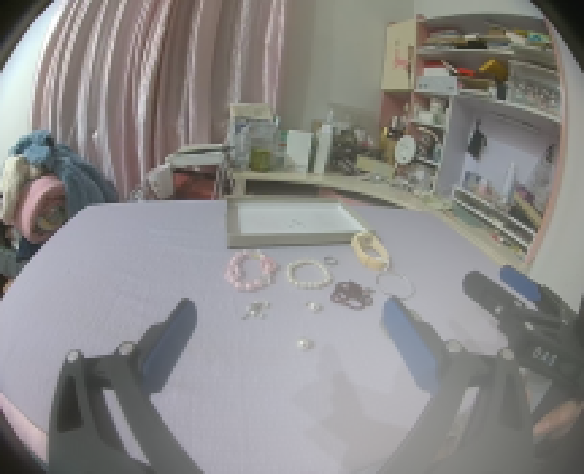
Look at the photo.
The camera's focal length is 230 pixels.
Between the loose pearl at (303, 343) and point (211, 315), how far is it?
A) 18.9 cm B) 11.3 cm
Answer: B)
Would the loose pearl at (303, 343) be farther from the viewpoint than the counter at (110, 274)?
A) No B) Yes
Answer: A)
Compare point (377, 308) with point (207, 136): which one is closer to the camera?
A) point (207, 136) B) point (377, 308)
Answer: B)
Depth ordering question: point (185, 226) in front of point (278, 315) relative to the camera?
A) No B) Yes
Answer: A)
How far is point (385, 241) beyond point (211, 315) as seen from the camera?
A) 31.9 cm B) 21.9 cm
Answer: B)
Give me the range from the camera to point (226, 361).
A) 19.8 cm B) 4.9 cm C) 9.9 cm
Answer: A)
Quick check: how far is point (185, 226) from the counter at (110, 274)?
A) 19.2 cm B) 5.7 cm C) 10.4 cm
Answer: A)
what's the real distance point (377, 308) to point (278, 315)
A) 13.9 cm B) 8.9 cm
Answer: A)
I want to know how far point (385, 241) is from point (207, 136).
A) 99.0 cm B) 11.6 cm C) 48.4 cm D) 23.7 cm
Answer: A)
